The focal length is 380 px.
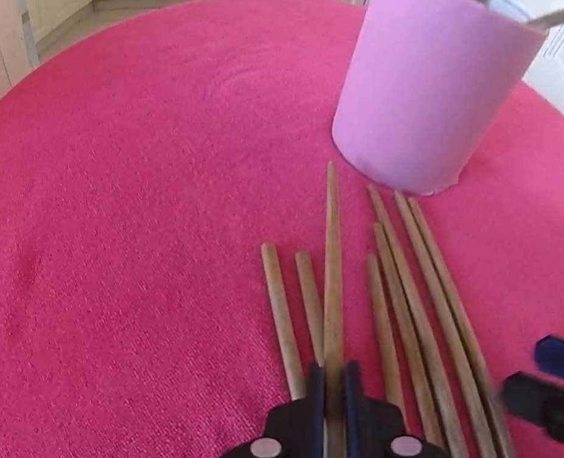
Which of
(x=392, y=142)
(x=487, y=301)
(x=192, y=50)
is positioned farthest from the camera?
(x=192, y=50)

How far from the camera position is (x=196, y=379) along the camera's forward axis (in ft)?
0.40

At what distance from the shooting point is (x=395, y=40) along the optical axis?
14.7 centimetres

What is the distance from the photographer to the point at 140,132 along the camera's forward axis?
0.19m

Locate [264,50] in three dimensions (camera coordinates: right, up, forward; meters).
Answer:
(-0.016, 0.133, 0.255)

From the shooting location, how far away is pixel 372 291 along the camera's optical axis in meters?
0.15

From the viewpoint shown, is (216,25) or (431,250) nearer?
(431,250)

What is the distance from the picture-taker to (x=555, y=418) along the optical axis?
0.09 m

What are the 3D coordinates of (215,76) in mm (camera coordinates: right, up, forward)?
(-45, 99, 226)

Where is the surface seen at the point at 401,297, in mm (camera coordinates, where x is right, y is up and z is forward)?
(50, -28, 148)

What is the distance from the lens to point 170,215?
160 mm

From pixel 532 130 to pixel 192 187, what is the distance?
272mm

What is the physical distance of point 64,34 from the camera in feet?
5.29

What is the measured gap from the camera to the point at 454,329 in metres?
0.14

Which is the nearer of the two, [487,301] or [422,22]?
[422,22]

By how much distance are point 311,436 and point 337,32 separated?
0.31 meters

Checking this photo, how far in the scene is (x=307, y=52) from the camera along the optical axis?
0.855ft

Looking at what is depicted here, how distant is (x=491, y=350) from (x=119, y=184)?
0.19 m

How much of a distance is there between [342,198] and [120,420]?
135 millimetres

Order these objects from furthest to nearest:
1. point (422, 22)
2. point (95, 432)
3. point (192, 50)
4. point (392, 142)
point (192, 50) → point (392, 142) → point (422, 22) → point (95, 432)

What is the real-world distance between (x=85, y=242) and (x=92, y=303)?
0.096ft

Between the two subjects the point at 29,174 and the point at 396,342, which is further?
the point at 29,174

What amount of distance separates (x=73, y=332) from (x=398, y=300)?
0.13m
